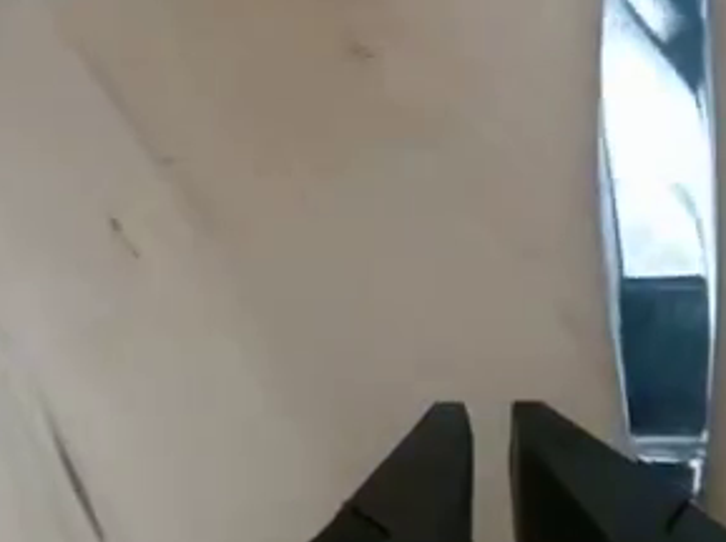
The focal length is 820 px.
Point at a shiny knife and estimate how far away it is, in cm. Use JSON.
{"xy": [659, 159], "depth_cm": 13.5}
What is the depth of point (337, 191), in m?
0.155
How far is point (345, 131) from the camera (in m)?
0.156
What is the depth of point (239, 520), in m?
0.156
